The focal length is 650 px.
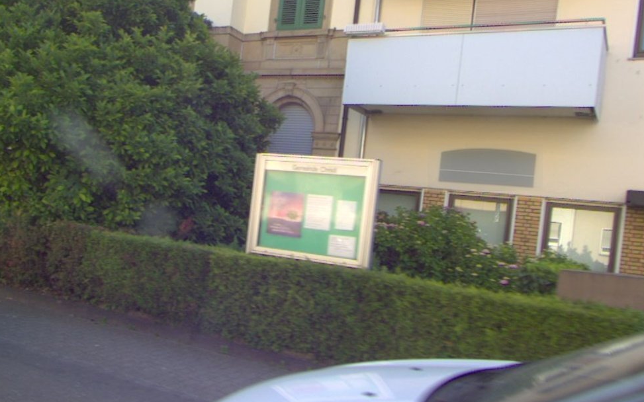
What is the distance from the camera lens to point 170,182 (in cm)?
820

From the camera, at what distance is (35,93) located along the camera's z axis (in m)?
7.14

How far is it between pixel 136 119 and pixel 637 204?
7911 mm

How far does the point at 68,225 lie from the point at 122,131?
129 cm

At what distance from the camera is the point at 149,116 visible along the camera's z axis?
8027 millimetres

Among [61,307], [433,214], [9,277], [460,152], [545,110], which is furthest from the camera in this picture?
[460,152]

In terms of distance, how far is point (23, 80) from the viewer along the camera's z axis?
7.19 metres

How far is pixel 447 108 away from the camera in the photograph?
1263 cm

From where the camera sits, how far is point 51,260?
7496mm

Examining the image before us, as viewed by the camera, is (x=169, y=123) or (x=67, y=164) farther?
(x=169, y=123)

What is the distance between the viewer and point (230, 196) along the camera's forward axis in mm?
9847

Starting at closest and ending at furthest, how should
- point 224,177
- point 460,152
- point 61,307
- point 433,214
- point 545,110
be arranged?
1. point 61,307
2. point 224,177
3. point 433,214
4. point 545,110
5. point 460,152

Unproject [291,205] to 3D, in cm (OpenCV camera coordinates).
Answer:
(-36, 5, 728)

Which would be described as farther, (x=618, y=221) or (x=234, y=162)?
(x=618, y=221)

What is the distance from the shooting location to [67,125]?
738 cm

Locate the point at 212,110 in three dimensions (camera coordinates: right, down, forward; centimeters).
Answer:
(-166, -131, 978)

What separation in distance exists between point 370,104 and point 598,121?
12.8 ft

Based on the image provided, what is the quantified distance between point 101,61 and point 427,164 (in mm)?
7199

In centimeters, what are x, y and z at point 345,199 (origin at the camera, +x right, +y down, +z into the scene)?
(23, -2, 703)

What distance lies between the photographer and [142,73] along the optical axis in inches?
331

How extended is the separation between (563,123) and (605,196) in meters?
1.45

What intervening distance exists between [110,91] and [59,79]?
0.64 m

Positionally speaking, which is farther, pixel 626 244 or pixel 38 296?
pixel 626 244
